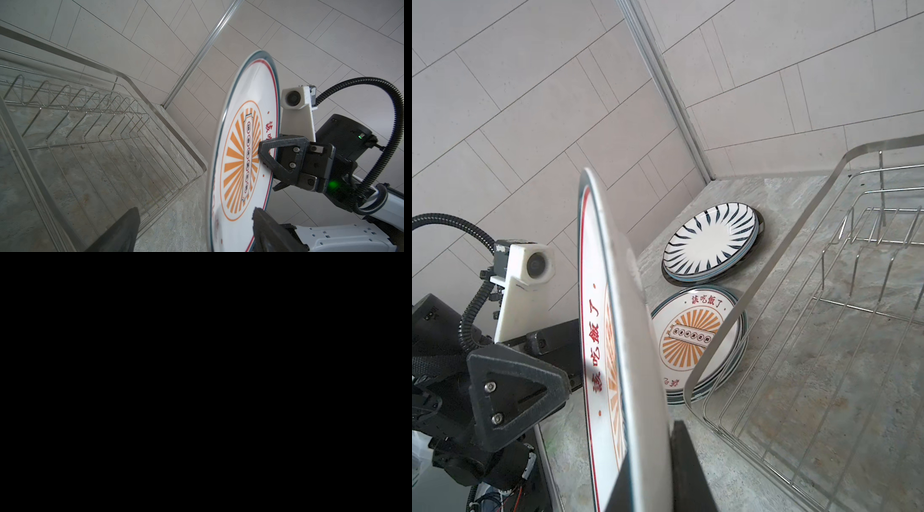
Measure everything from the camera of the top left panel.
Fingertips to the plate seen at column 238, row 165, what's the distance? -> ~0.065 m
